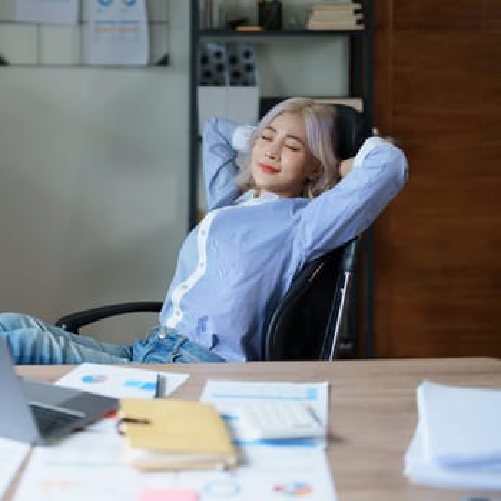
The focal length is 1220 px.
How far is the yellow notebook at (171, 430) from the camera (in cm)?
171.9
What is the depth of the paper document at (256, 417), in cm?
199.7
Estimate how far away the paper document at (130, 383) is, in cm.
208.2
